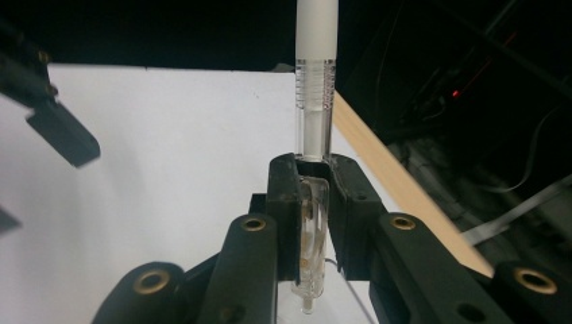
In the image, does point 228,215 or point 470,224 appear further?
point 470,224

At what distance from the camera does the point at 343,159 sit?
113mm

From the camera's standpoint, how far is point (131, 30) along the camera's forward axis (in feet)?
1.452

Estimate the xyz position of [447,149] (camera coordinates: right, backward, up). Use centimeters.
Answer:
(76.6, -138.4, 5.9)

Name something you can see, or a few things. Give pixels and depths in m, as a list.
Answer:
- pen (315, 81): 0.095 m

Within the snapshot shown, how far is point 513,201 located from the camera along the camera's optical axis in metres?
1.307

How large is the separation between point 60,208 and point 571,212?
1676mm

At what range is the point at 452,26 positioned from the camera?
3.789 feet

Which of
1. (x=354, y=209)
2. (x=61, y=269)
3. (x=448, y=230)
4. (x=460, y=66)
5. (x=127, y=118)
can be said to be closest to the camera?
(x=354, y=209)

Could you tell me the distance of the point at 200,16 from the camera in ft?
1.613

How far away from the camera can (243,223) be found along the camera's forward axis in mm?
72

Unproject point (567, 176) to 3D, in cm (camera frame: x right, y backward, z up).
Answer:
(110.9, -114.8, -5.7)

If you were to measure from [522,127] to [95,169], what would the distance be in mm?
1412

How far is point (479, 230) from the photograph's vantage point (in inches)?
53.44

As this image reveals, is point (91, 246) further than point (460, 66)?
No

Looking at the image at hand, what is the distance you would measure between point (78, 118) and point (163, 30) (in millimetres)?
239

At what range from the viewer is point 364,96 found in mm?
1424

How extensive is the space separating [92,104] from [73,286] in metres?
0.199
